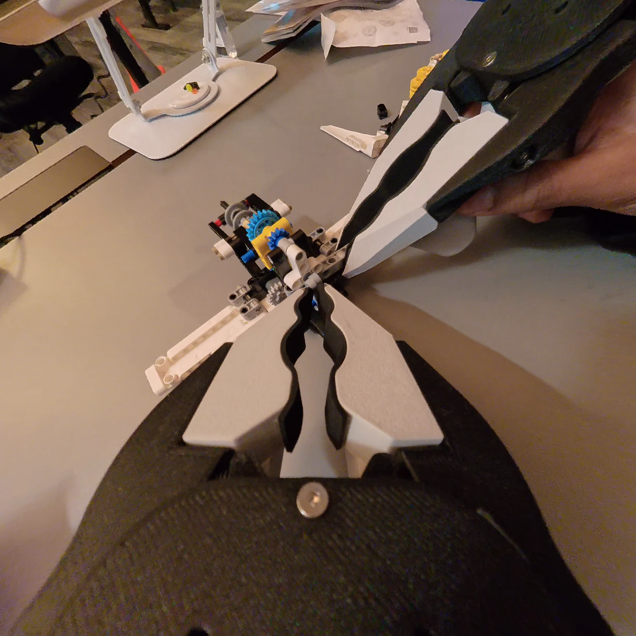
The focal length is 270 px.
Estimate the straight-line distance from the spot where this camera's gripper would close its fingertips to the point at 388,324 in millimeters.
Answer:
57

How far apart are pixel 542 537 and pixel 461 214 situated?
136mm

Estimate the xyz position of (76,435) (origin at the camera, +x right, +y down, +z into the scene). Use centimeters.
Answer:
(-16.6, 8.1, 18.4)

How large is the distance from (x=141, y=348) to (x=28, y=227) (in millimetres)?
282

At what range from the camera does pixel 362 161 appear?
0.260 m

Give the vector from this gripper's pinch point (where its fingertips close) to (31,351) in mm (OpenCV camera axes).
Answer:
(-243, 43, 74)

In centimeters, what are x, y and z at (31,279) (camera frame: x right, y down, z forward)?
(-29.0, -3.9, 27.1)

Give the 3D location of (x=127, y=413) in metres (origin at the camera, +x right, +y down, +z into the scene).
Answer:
(-0.132, 0.066, 0.184)

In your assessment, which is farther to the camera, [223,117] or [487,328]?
[223,117]

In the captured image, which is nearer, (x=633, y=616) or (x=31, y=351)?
(x=633, y=616)

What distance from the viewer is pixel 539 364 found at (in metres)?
0.150

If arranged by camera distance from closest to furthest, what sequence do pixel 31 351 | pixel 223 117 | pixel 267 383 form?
pixel 267 383
pixel 31 351
pixel 223 117

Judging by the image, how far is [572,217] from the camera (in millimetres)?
186

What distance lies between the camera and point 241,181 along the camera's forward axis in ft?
0.922

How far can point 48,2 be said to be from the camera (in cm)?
20.7

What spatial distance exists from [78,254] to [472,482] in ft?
1.217

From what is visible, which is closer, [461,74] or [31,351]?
[461,74]

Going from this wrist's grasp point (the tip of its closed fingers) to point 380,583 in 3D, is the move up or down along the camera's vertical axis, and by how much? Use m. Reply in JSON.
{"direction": "down", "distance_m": 0.055}

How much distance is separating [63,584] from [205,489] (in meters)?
0.024

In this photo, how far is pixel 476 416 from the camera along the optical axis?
0.070m

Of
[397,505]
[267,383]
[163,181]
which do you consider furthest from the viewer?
[163,181]

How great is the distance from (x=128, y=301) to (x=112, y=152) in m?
0.275

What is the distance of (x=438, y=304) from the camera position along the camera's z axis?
0.585ft

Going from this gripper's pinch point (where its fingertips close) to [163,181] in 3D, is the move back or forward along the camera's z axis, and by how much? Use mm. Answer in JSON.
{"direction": "forward", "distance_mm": 157}

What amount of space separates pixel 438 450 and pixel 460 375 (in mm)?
108

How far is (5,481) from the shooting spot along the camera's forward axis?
17.7 centimetres

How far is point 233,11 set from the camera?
2.789m
